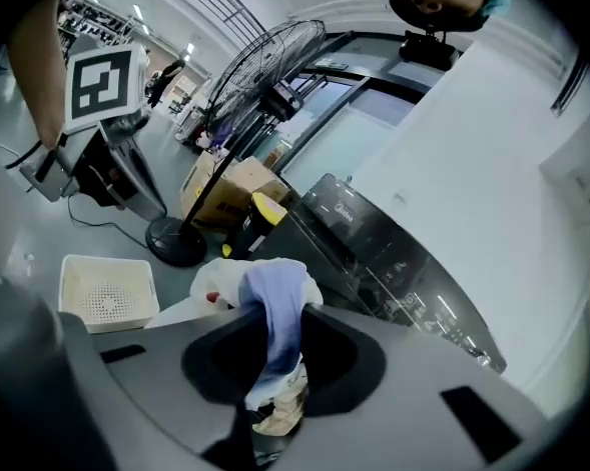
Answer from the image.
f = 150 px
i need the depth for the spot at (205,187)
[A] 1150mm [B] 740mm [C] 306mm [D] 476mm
[B] 740mm

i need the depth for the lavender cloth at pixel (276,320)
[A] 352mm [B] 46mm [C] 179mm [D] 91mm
[D] 91mm

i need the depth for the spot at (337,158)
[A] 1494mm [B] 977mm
[A] 1494mm

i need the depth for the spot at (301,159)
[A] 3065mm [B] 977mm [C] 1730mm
[C] 1730mm

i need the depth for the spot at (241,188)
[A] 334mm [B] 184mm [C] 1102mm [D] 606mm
[C] 1102mm

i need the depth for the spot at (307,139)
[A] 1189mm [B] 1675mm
[B] 1675mm

